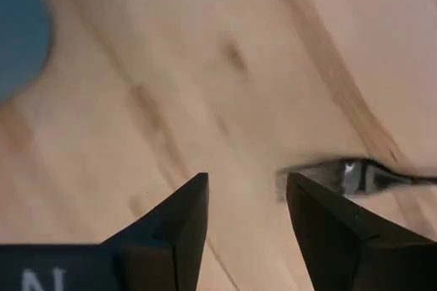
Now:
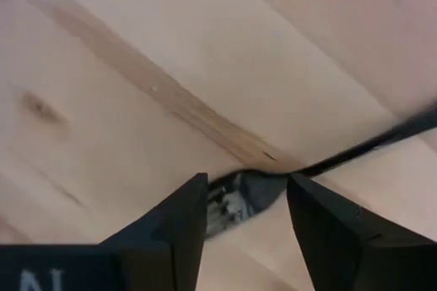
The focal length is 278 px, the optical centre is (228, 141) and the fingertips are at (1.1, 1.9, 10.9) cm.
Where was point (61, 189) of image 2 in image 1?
[220, 123]
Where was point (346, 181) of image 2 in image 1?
out of view
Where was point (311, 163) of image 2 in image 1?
[425, 175]
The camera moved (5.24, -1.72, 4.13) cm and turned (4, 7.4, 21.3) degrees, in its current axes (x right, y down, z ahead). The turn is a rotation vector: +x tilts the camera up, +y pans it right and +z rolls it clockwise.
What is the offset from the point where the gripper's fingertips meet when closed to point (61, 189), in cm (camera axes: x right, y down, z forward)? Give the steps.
Same point in image 1: (220, 123)
Lens distortion: small
With the camera's turn undone = (220, 123) rotated by (-4, -7.4, -21.3) degrees = (182, 153)
Disparity in x = 182 - 61 = 121 px
Pixels from centre = 182 - 228 = -46 px
Depth = (focal length × move right - pixels from centre × move ahead) / disparity = (278 × 5.24 - (-46) × 4.13) / 121 = (1456.72 - (-189.98)) / 121 = 1646.7 / 121 = 13.6 cm
Right of the camera = (x - centre x) × depth / focal length = (61 - 228) × 13.6 / 278 = -8.2 cm
Down from the camera = (y - centre y) × depth / focal length = (189 - 141) × 13.6 / 278 = 2.3 cm
From the fingertips = (right, down, depth) - fingertips = (-8.2, 2.3, 13.6) - (1.1, 1.9, 10.9) = (-9.3, 0.4, 2.7) cm
Would the fingertips close on that exact spot? no
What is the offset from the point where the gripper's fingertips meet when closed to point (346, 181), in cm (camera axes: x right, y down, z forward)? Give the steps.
Same point in image 1: out of view, so can't triangulate
Depth by eye ≈ 12.1 cm
Right of the camera = (x - centre x) × depth / focal length = (346 - 228) × 12.1 / 278 = 5.1 cm
Down from the camera = (y - centre y) × depth / focal length = (181 - 141) × 12.1 / 278 = 1.7 cm
From the fingertips = (right, down, depth) - fingertips = (5.1, 1.7, 12.1) - (1.1, 1.9, 10.9) = (4.0, -0.2, 1.2) cm
Would the fingertips close on that exact spot? maybe
